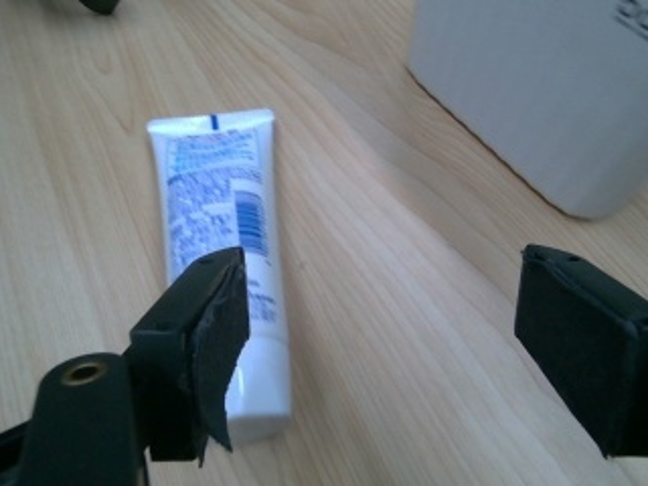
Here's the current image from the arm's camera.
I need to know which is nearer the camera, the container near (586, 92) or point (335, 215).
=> Going with the container near (586, 92).
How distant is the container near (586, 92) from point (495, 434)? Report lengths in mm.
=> 135 millimeters
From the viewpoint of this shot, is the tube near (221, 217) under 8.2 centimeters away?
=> no
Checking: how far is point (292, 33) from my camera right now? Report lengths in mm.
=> I'd estimate 274 millimeters.
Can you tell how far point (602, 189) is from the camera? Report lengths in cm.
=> 18.5 centimeters from the camera.
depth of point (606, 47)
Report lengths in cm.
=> Its depth is about 14.8 centimeters.
